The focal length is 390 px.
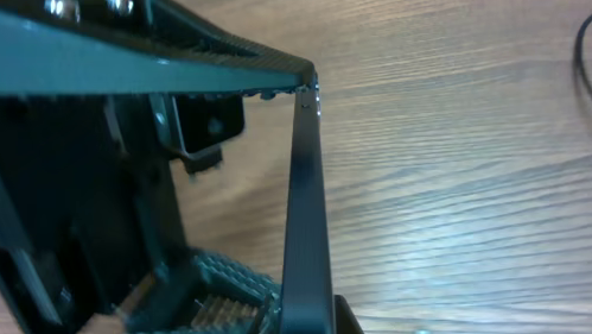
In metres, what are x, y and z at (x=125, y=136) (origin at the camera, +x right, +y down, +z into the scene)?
(-0.063, -0.011, 0.147)

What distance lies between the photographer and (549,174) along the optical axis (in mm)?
311

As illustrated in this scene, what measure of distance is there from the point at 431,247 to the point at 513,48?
21.6cm

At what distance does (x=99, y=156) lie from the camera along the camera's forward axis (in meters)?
0.135

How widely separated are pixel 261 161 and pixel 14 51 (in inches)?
11.90

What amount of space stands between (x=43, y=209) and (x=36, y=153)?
16 millimetres

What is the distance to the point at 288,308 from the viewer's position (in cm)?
6.8

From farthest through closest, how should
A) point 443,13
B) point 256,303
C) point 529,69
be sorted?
point 443,13
point 529,69
point 256,303

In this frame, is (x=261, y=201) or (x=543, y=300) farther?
(x=261, y=201)

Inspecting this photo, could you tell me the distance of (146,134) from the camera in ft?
0.519

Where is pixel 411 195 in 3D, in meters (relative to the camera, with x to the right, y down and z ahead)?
(0.102, 0.025, 0.335)

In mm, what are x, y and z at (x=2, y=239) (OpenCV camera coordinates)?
(-85, 21, 115)

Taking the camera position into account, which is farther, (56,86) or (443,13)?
(443,13)

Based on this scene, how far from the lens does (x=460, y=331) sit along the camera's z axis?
284 mm

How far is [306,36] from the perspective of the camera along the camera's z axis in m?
0.439

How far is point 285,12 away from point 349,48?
100 millimetres

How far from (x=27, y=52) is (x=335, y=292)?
0.926 ft

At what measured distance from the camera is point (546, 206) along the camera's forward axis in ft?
0.992

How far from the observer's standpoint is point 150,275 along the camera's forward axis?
0.559ft

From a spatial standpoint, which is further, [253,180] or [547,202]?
[253,180]

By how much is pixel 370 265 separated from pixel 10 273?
0.828 feet

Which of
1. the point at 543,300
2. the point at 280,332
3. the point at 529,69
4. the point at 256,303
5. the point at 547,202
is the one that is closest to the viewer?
the point at 280,332

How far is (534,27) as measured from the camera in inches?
14.53
